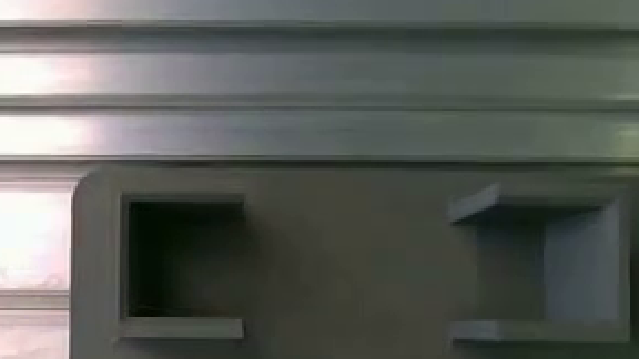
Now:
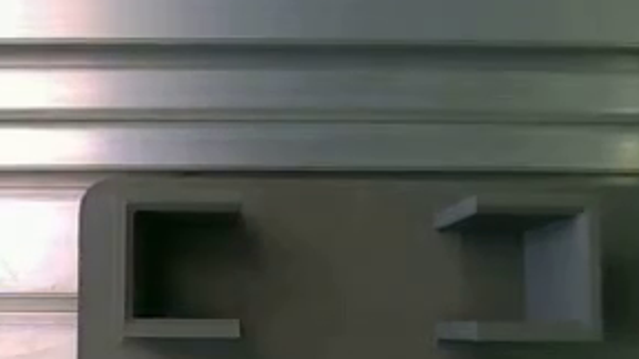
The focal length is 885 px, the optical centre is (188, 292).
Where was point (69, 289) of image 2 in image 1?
[61, 286]
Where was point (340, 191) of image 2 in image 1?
[349, 182]
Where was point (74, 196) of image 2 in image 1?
[66, 187]
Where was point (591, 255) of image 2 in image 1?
[619, 250]
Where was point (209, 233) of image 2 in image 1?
[210, 227]
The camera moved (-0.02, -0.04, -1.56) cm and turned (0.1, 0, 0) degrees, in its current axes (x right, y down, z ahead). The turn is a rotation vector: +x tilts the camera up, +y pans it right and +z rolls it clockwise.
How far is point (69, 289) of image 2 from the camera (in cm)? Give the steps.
Match in image 1: (61, 286)
Lens distortion: small
Without the rotation = (61, 286) rotated by (-0.1, 0, 0) degrees = (61, 288)
Shift in x = 61 - 69 = -8 px, too small to triangulate
Depth by eye ≈ 27.4 cm
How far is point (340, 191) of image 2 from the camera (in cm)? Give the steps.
Match in image 1: (349, 182)
Lens distortion: small
Without the rotation = (349, 182) rotated by (-0.1, 0, 0) degrees = (349, 184)
Shift in x = 349 - 340 = 9 px, too small to triangulate
Depth by eye ≈ 26.8 cm
